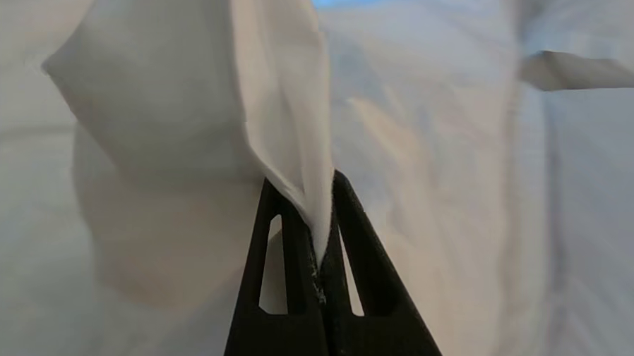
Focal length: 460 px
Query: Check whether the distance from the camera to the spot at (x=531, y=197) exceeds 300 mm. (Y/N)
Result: Y
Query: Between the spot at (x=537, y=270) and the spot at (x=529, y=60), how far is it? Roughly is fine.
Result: 50 cm
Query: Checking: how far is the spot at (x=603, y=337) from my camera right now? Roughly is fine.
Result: 52 cm
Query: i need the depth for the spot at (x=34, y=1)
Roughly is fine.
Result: 40 cm
